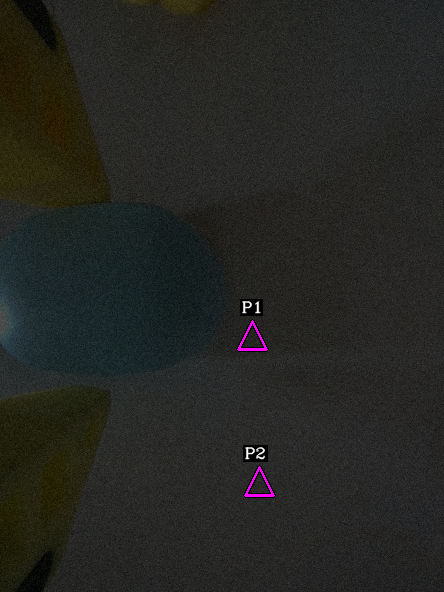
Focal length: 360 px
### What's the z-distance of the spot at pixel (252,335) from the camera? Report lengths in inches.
3.9

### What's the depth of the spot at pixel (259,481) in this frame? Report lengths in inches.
3.7

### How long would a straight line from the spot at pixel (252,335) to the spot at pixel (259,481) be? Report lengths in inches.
1.5

